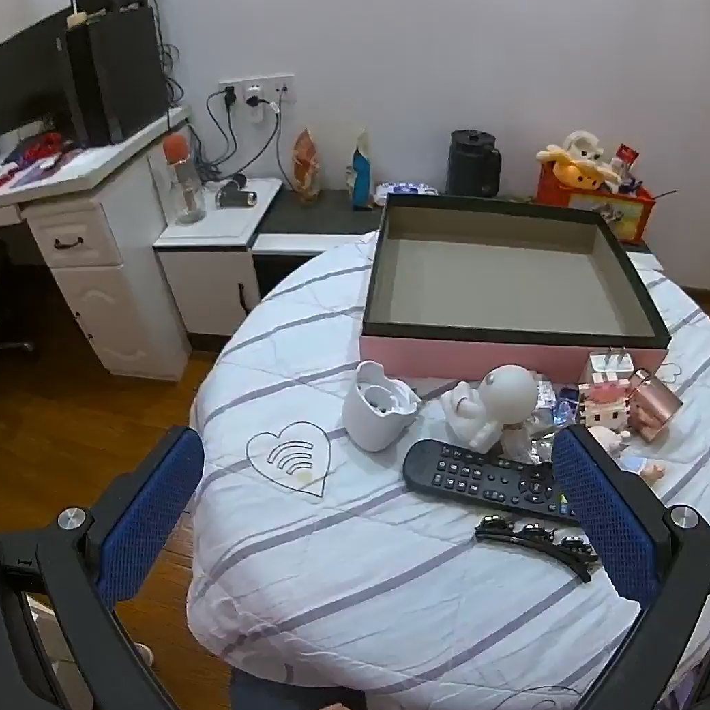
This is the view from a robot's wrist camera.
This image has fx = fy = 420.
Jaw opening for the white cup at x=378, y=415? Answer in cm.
4.9 centimetres
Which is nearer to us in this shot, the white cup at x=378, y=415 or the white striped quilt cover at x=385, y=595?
the white striped quilt cover
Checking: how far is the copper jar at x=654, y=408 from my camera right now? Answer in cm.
28.3 centimetres
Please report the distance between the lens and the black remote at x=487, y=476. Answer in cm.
27.6 centimetres
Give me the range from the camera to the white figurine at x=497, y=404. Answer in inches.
11.0 inches
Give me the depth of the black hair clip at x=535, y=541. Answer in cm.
23.8 centimetres
